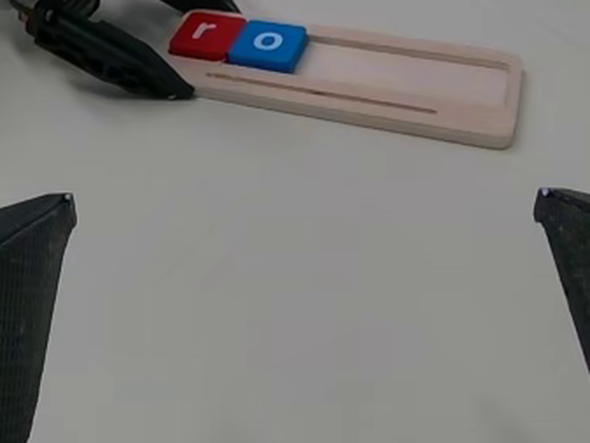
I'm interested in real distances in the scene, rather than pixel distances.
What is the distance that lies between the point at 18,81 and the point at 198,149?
109 mm

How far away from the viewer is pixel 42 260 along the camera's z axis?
87 millimetres

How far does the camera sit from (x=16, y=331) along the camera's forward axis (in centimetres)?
7.7

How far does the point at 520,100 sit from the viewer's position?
307 millimetres

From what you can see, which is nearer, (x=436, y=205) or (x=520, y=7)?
(x=436, y=205)

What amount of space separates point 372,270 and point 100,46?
0.16 m

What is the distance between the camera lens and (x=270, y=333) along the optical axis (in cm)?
23.4

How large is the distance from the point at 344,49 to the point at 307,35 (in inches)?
0.76

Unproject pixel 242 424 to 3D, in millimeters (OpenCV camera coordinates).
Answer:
(-16, 61, 214)

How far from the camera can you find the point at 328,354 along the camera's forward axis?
9.04 inches

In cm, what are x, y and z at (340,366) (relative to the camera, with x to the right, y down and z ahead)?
(1.4, 4.6, 22.7)

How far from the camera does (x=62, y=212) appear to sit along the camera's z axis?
0.10 m

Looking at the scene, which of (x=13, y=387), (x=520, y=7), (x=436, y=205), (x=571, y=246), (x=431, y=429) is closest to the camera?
(x=13, y=387)

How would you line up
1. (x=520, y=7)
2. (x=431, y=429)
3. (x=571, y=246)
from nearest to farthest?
(x=571, y=246) → (x=431, y=429) → (x=520, y=7)

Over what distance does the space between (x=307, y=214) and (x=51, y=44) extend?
147 millimetres

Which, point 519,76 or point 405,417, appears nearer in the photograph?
point 405,417

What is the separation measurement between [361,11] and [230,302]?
0.614ft

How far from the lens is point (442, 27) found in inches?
13.52

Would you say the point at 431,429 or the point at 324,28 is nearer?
the point at 431,429

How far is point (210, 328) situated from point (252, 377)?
23mm

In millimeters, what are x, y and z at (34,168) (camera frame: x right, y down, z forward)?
(-112, -22, 289)

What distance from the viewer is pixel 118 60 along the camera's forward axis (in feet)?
0.99

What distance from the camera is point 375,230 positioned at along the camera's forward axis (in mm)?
263
